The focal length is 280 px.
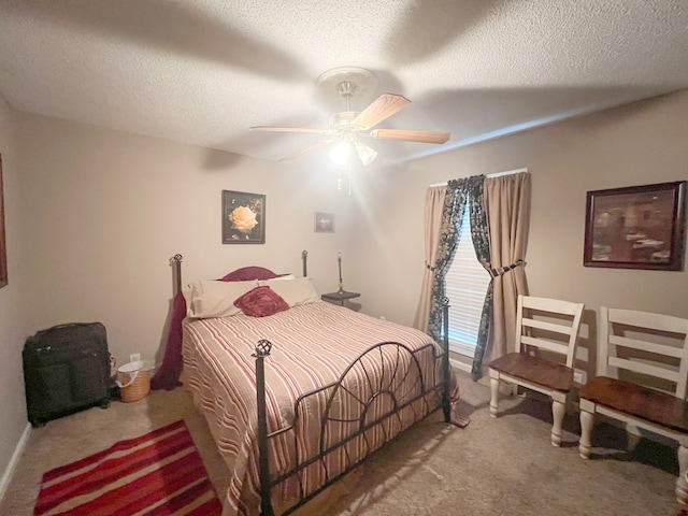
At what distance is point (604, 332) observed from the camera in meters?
2.15

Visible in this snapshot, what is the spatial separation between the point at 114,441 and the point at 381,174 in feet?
12.7

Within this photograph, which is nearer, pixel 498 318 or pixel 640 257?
pixel 640 257

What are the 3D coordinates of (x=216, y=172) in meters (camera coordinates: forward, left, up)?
(3.26, 1.47, 0.98)

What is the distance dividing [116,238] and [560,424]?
4.00 m

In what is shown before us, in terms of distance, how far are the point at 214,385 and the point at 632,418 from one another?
2553 millimetres

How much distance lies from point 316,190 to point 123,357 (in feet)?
9.72

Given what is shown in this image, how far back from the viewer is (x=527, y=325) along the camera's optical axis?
8.36ft

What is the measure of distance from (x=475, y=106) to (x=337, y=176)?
2.23m

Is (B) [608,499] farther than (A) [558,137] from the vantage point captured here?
No

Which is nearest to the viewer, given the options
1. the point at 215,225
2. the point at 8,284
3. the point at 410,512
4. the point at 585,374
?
the point at 410,512

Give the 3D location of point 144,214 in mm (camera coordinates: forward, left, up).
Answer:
(2846, 2000, 437)

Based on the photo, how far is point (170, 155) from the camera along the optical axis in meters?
2.96

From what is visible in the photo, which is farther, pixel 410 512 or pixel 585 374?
pixel 585 374

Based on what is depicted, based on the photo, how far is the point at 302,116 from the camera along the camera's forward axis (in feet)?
7.80

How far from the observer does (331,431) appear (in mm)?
1567

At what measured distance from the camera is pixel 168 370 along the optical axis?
2.79 m

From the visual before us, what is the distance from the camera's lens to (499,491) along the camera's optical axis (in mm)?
1655

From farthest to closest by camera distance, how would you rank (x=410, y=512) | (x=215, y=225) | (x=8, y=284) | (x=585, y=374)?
(x=215, y=225) > (x=585, y=374) > (x=8, y=284) > (x=410, y=512)

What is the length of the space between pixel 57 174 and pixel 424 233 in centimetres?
365

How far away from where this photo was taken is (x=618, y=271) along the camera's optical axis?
87.4 inches

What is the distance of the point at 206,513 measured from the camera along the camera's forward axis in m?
1.52

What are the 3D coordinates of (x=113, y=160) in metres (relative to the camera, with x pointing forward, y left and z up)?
(2.67, 2.17, 0.91)
